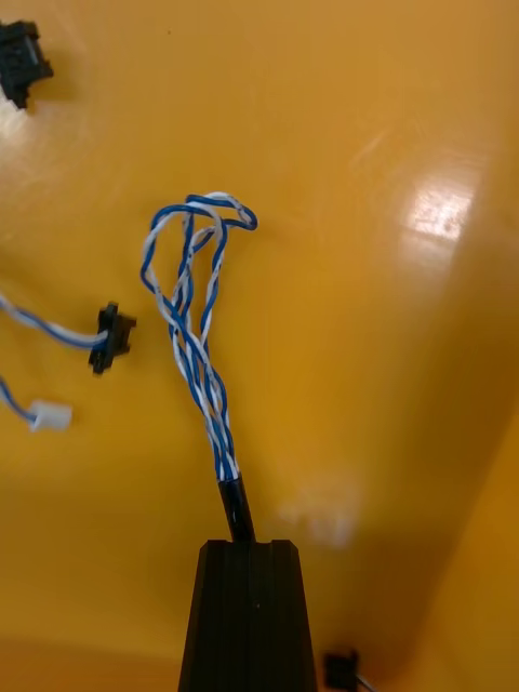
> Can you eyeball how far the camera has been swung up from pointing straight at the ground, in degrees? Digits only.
14
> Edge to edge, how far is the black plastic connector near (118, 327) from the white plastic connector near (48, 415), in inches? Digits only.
0.6
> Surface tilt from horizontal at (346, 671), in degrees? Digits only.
6
